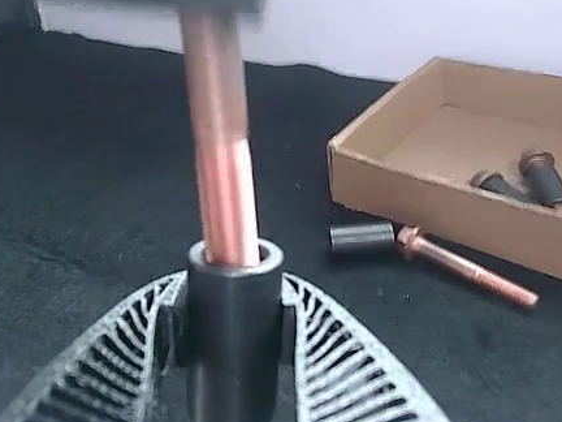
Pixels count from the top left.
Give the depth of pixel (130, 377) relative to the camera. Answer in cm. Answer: 9.7 cm.
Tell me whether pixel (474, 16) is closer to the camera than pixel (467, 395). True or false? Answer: False.
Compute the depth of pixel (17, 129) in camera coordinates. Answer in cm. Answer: 49.9 cm.
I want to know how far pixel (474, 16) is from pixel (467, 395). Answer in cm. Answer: 30.2 cm.
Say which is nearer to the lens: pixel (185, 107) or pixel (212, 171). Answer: Pixel (212, 171).
